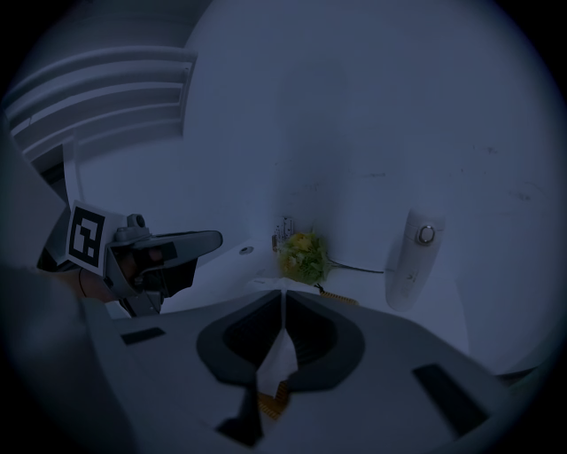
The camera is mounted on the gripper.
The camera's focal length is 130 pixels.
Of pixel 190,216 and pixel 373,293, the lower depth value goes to pixel 373,293.
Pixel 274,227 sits 0.52 meters from the camera.
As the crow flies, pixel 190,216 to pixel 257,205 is 0.82 meters.
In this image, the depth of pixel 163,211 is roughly 0.83 meters.
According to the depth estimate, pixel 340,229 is 0.35 meters from the camera.
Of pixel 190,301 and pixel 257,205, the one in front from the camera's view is pixel 190,301.
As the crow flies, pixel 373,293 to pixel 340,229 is 0.18 meters.
